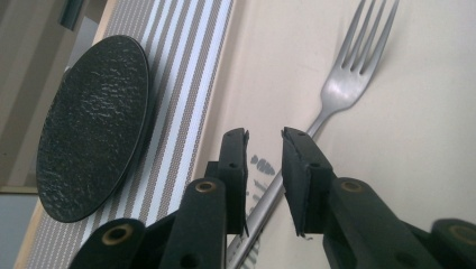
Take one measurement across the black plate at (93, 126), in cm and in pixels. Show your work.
True size ≈ 20.2 cm
Opposite edges: (61, 221), (123, 36)
Apparent size = √((123 - 61)² + (221 - 36)²) = 195 px
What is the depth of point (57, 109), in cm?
31.6
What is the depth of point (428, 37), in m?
0.13
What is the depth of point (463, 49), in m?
0.12
